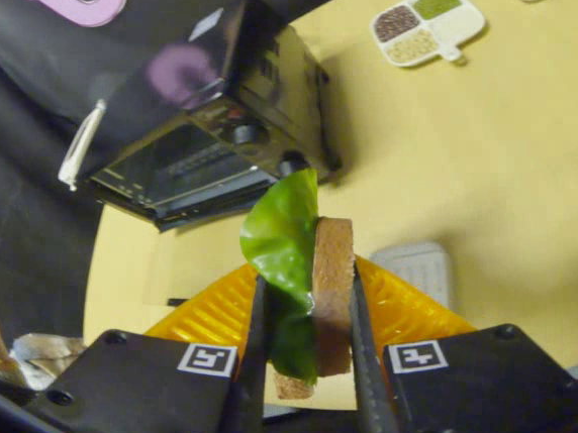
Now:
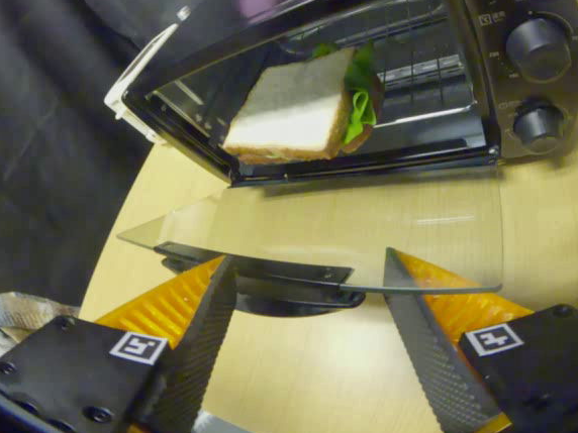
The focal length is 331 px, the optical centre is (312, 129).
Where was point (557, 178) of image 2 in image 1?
[335, 194]
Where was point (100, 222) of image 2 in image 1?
[80, 269]
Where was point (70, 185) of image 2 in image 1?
[48, 245]
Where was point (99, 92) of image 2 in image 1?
[52, 168]
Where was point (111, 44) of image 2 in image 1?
[53, 124]
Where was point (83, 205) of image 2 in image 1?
[62, 260]
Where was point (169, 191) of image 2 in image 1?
[121, 237]
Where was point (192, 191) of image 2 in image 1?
[136, 234]
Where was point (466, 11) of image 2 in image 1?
[207, 128]
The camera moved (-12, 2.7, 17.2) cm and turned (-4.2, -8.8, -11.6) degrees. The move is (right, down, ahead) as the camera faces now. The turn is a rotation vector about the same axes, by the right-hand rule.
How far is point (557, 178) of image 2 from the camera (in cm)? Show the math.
Match in image 1: (335, 194)
Lens distortion: too large to triangulate
Estimated depth ≈ 20.6 cm
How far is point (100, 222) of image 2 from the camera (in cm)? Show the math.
Match in image 1: (80, 269)
Lens distortion: too large to triangulate
Estimated depth ≈ 72.0 cm
